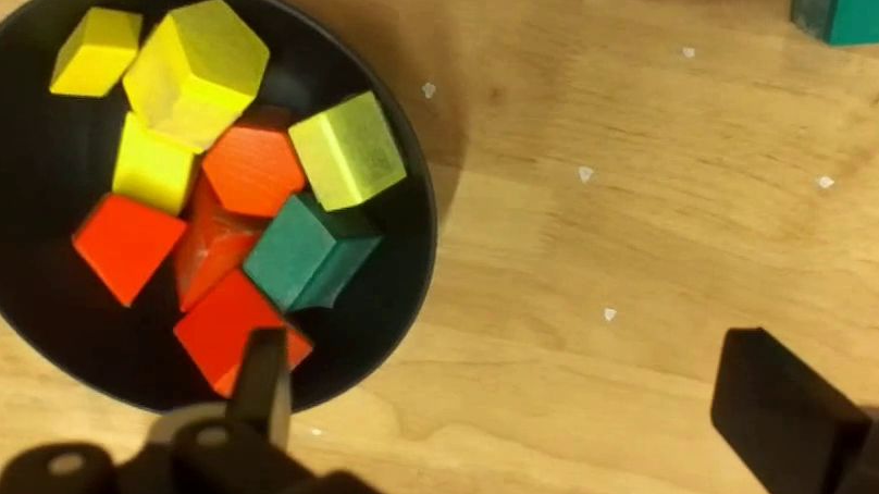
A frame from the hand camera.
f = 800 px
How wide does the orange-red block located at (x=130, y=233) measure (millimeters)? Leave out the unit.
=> 32
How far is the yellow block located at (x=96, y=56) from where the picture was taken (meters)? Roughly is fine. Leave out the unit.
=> 0.27
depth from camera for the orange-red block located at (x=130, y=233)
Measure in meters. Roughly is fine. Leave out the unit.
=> 0.30
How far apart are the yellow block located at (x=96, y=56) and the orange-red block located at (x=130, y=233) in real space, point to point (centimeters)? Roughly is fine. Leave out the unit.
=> 7
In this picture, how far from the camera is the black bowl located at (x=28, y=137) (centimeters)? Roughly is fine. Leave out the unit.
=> 30
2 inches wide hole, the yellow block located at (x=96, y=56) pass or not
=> Yes.
